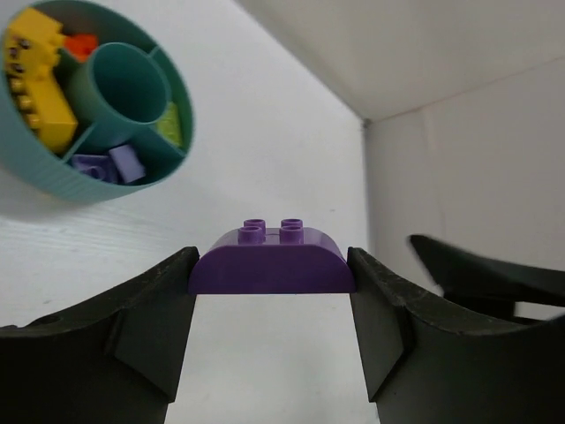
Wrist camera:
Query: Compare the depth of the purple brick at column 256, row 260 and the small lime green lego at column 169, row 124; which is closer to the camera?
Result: The purple brick is closest.
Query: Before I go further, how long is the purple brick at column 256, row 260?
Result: I'd put the purple brick at column 256, row 260 at 52 millimetres.
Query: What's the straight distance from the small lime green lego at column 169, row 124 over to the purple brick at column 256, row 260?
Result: The distance is about 243 millimetres.
